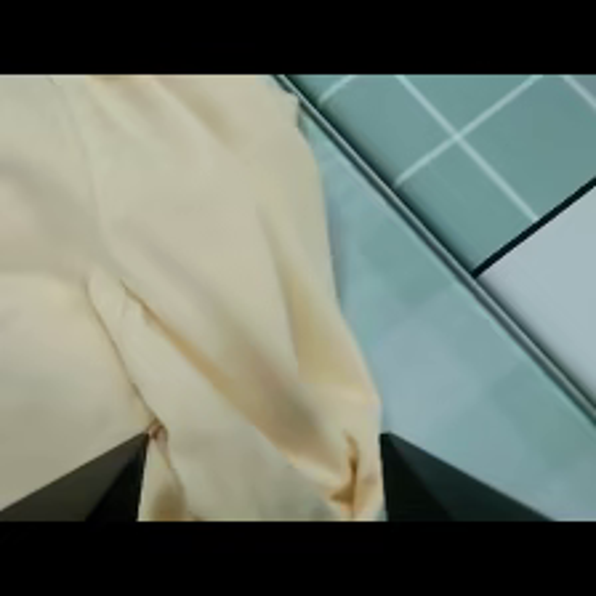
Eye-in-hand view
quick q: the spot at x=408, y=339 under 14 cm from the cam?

no

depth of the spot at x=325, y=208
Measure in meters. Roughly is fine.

0.27 m

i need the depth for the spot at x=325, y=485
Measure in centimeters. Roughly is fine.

24 cm

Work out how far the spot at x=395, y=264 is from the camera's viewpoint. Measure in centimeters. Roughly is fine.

26 cm

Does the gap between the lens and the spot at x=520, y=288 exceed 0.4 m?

no

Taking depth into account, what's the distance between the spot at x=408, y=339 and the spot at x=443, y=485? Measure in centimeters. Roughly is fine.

11 cm

